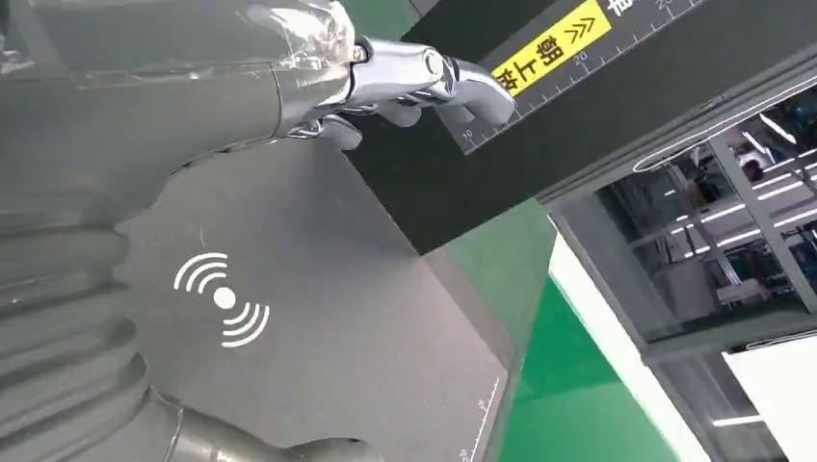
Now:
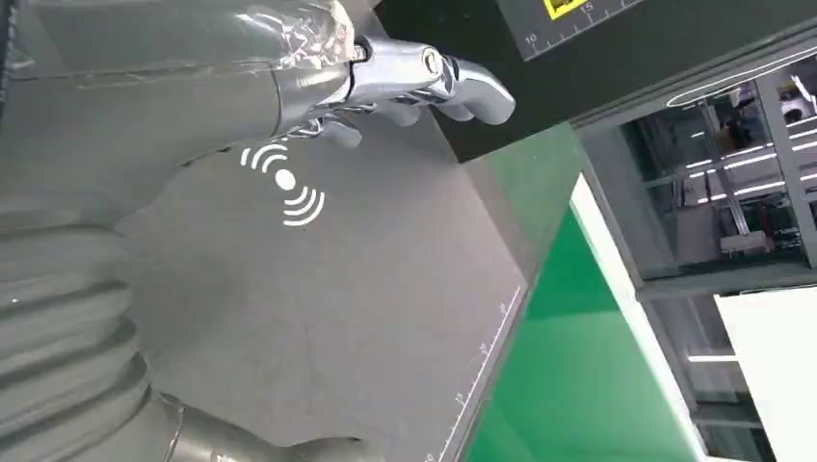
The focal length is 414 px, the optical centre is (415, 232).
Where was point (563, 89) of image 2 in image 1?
[505, 177]
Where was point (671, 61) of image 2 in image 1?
[600, 143]
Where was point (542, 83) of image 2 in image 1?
[485, 173]
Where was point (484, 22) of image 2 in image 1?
[422, 123]
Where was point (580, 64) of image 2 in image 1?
[517, 152]
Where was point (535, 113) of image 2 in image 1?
[483, 201]
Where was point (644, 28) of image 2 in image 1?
[568, 116]
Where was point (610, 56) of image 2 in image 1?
[543, 143]
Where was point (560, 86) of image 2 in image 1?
[502, 174]
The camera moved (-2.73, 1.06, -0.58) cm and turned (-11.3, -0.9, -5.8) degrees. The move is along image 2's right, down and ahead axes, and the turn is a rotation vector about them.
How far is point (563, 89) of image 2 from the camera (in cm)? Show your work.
In image 1: (505, 177)
Lens distortion: small
Corrected for the turn = (505, 177) rotated by (11.3, 0.9, 5.8) degrees = (526, 101)
Disparity in x = 526 − 563 = -37 px
Pixels from centre = 526 − 415 = 111 px
Depth = (focal length × move right − pixels from centre × move ahead) ÷ disparity = (414 × (-2.73) − 111 × (-0.58)) ÷ (-37) = (-1130.22 − (-64.38)) ÷ (-37) = -1065.84 ÷ (-37) = 28.8 cm
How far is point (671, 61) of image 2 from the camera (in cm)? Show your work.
In image 1: (600, 143)
Lens distortion: small
Corrected for the turn = (600, 143) rotated by (11.3, 0.9, 5.8) degrees = (632, 73)
Disparity in x = 632 − 671 = -39 px
Pixels from centre = 632 − 415 = 217 px
Depth = (focal length × move right − pixels from centre × move ahead) ÷ disparity = (414 × (-2.73) − 217 × (-0.58)) ÷ (-39) = (-1130.22 − (-125.86)) ÷ (-39) = -1004.36 ÷ (-39) = 25.8 cm
